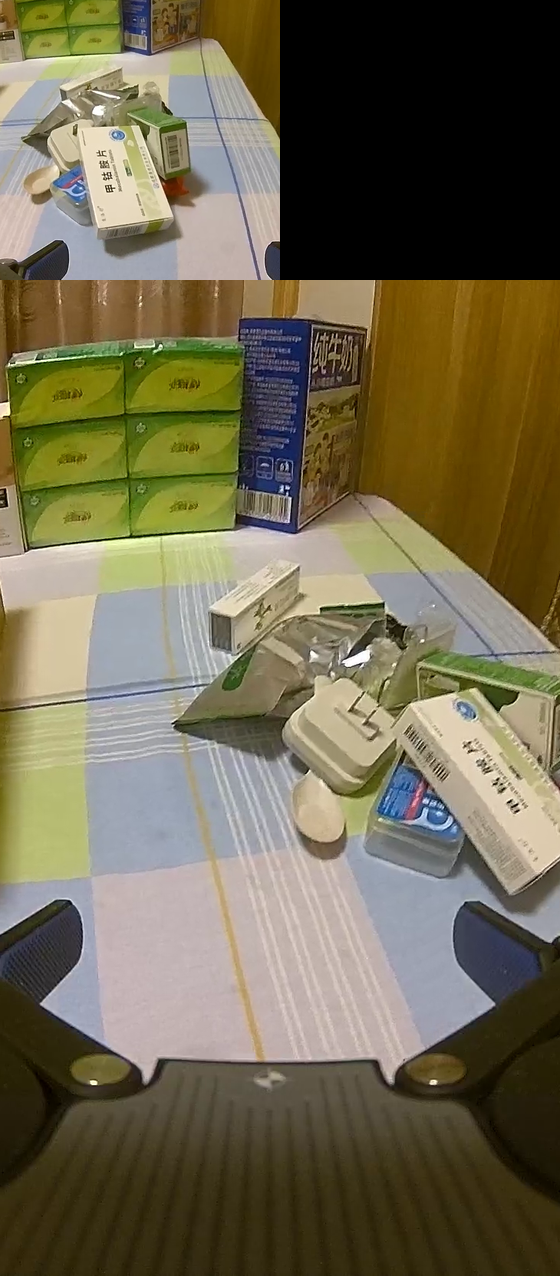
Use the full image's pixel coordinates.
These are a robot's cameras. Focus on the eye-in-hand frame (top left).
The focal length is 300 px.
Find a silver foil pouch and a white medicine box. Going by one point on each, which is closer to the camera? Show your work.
Silver foil pouch: pixel (80, 111), depth: about 42.7 cm
White medicine box: pixel (124, 181), depth: about 28.7 cm
Compare the depths: 28.7 < 42.7
Closer: white medicine box
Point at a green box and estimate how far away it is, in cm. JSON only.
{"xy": [164, 139], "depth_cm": 29.5}
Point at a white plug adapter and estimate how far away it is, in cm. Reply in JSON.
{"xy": [64, 145], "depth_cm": 35.5}
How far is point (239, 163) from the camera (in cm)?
39.2
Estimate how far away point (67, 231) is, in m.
0.30
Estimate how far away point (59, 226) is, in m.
0.30
